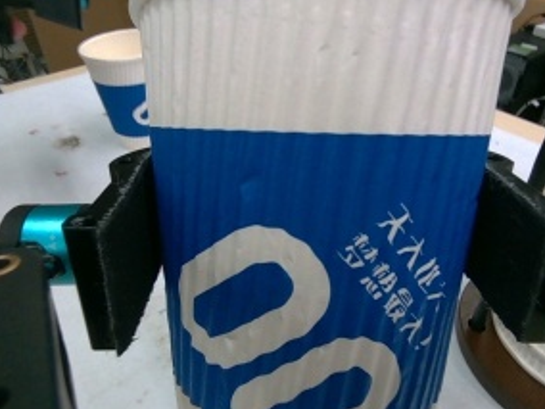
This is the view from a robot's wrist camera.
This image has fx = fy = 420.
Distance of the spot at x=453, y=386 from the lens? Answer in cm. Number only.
20.7

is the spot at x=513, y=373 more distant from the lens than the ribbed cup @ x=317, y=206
Yes

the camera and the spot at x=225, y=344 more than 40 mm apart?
Yes

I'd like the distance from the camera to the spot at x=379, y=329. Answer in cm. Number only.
7.1

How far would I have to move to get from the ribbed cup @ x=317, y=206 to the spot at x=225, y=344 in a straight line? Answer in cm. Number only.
3.1

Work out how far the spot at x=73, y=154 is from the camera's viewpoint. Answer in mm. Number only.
388

